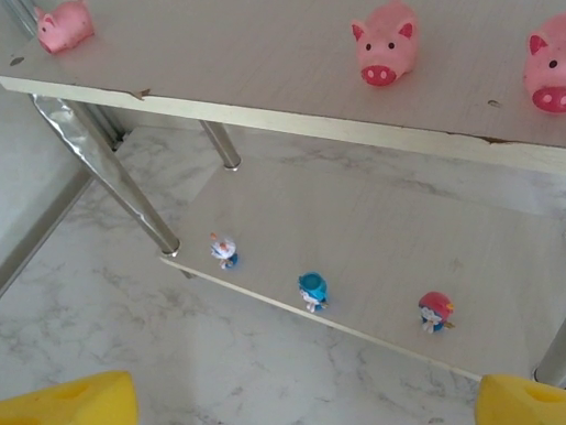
Question: In terms of horizontal position, does the gripper sit left of the top board located at x=245, y=43?
[a] No
[b] Yes
Answer: [a]

Question: The white-and-blue figurine located at x=311, y=284 is fixed. To meet it, should the top board located at x=245, y=43 go farther from the camera or closer to the camera? Select one of those two.
[a] farther
[b] closer
Answer: [a]

Question: To bring the white-and-blue figurine located at x=311, y=284 over to the top board located at x=245, y=43, does the robot need to move it down or up in the image?
[a] down
[b] up
Answer: [b]

